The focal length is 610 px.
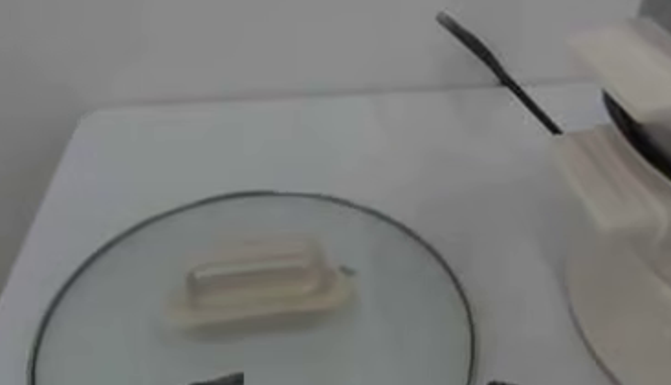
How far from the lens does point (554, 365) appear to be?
359mm

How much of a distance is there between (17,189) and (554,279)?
0.559 m

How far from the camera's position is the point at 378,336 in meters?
0.371

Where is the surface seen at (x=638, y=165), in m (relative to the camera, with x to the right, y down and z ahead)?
(0.148, -0.013, 0.295)

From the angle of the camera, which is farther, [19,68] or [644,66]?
[19,68]

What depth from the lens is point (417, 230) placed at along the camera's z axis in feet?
1.517

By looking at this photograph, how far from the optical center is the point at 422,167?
533 millimetres

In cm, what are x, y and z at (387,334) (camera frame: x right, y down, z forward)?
(3.3, 8.9, 37.3)

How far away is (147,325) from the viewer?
0.379 metres

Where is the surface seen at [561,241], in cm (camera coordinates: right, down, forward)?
(17.1, 3.7, 45.3)

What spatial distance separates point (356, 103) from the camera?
627 mm

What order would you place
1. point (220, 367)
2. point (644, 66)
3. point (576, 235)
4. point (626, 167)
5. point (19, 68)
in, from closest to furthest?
1. point (644, 66)
2. point (626, 167)
3. point (220, 367)
4. point (576, 235)
5. point (19, 68)

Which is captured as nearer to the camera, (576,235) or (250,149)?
(576,235)

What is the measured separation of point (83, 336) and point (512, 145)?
1.301 ft

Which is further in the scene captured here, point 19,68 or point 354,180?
point 19,68

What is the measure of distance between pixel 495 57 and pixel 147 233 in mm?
405

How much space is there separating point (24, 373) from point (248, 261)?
0.508 feet

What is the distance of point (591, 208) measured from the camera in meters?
0.285

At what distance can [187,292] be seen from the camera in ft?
1.172

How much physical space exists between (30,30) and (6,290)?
0.274m

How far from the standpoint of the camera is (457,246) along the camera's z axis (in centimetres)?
44.9

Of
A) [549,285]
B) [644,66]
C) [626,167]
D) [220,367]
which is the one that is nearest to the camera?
[644,66]

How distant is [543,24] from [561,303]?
0.344 m
